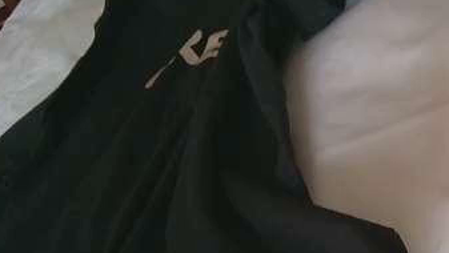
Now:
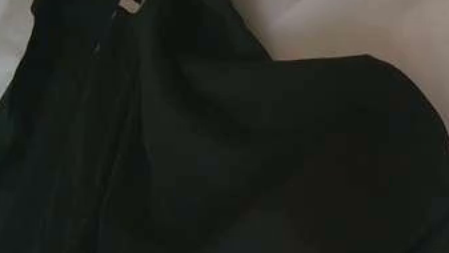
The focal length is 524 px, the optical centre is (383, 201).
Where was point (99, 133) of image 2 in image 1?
[124, 183]
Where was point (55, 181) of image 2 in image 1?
[67, 213]
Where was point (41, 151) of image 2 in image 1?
[63, 173]
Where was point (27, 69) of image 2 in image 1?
[73, 85]
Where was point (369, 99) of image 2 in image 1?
out of view
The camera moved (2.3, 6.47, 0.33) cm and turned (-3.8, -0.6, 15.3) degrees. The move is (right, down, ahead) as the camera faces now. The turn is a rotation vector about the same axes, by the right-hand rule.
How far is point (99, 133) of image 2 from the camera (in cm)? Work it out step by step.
In image 1: (124, 183)
Lens distortion: small
Corrected for the turn = (124, 183) rotated by (3.8, 0.6, -15.3) degrees = (131, 217)
Disparity in y = 217 − 133 = 84 px
Pixels from centre = 217 − 201 = 16 px
Depth = (focal length × move down − pixels from centre × move ahead) ÷ disparity = (524 × 6.47 − 16 × 0.33) ÷ 84 = (3390.28 − 5.28) ÷ 84 = 3385 ÷ 84 = 40.3 cm
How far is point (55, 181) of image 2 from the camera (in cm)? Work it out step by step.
In image 1: (67, 213)
Lens distortion: small
Corrected for the turn = (67, 213) rotated by (3.8, 0.6, -15.3) degrees = (85, 260)
Disparity in y = 260 − 181 = 79 px
Pixels from centre = 260 − 201 = 59 px
Depth = (focal length × move down − pixels from centre × move ahead) ÷ disparity = (524 × 6.47 − 59 × 0.33) ÷ 79 = (3390.28 − 19.47) ÷ 79 = 3370.81 ÷ 79 = 42.7 cm
